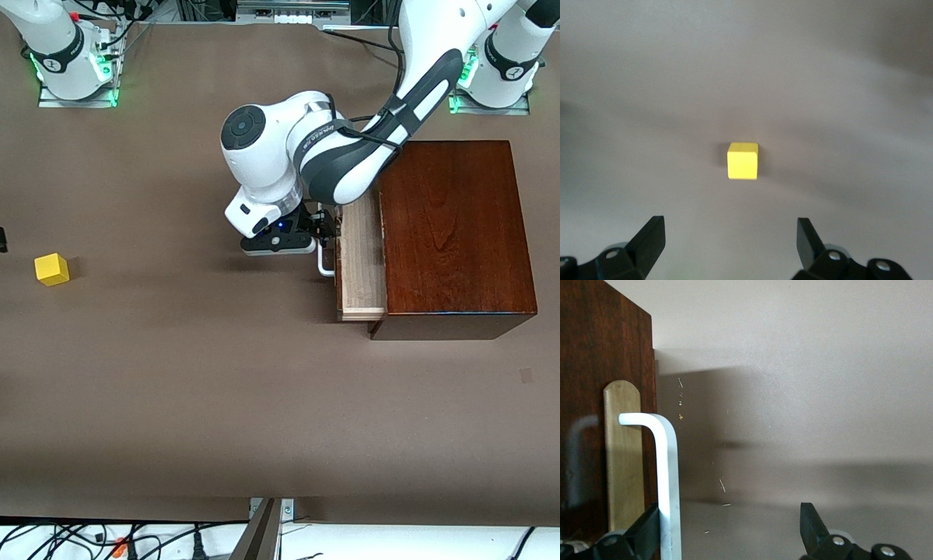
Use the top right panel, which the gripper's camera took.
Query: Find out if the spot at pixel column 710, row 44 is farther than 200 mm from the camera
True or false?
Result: true
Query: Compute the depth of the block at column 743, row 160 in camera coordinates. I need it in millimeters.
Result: It's about 372 mm away.
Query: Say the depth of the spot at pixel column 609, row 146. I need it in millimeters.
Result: I'd say 436 mm.
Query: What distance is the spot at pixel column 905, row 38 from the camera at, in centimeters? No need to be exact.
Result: Depth: 34 cm.
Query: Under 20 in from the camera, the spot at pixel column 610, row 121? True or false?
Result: true
